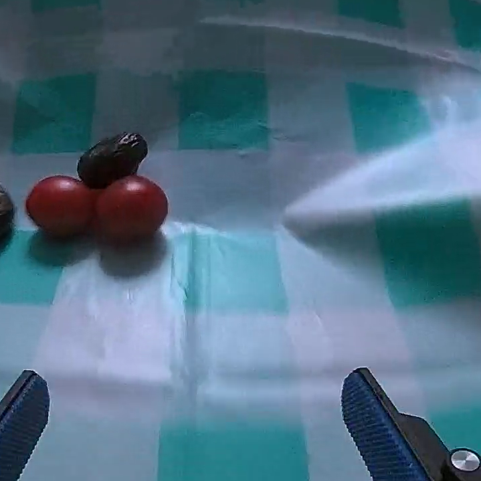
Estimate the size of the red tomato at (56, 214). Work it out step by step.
True size: about 3.7 cm
Edges: (47, 236), (73, 177)
Size in pixels = sqrt((73 - 47)^2 + (236 - 177)^2) = 64 px
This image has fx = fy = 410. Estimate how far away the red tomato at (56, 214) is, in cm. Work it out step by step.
Depth = focal length * true size / size in pixels = 410 * 3.7 / 64 = 23.7 cm
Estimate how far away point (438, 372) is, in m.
0.170
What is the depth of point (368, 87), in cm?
25.6
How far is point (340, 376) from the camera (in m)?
0.172
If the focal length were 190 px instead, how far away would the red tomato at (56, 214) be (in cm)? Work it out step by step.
Depth = focal length * true size / size in pixels = 190 * 3.7 / 64 = 11.0 cm
